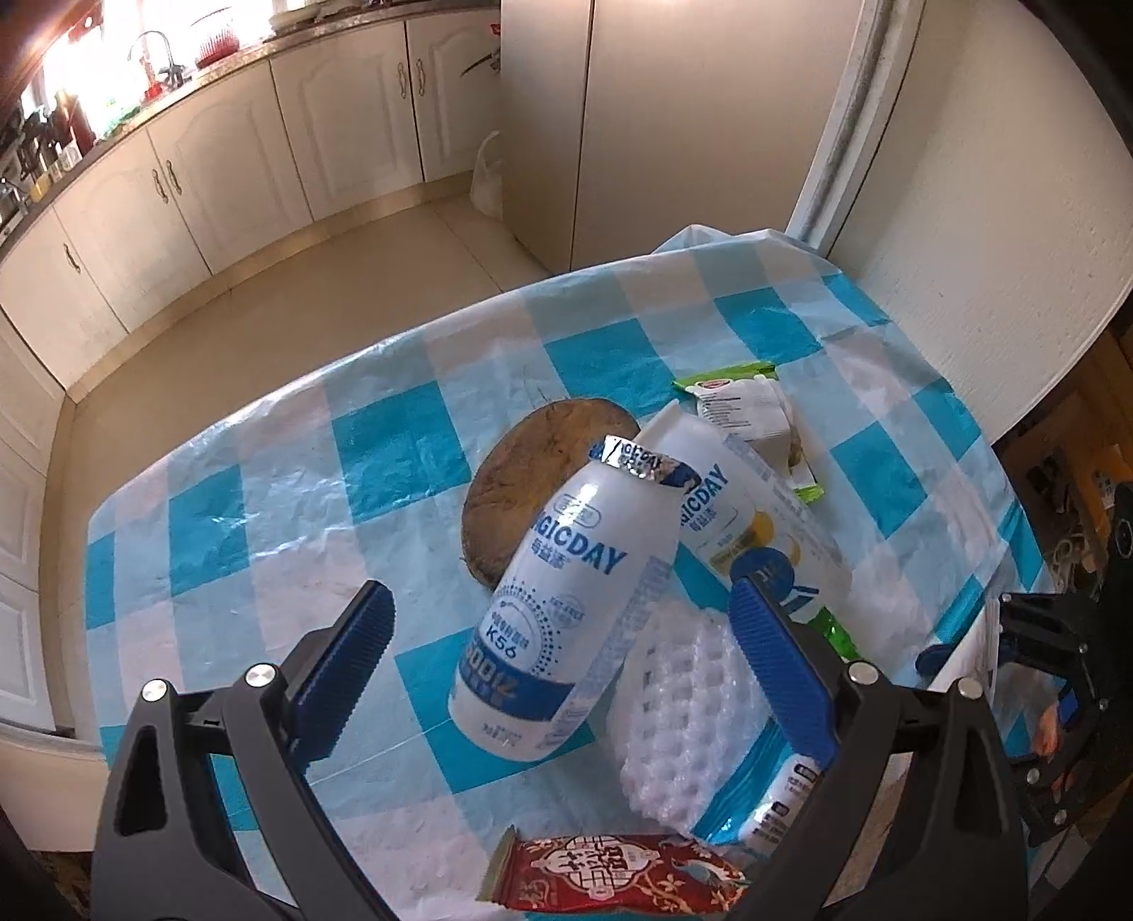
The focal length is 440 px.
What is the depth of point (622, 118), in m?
0.545
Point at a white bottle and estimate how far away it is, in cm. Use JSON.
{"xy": [584, 580], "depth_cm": 10.2}
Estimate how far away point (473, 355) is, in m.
0.207
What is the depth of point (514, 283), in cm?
110.3
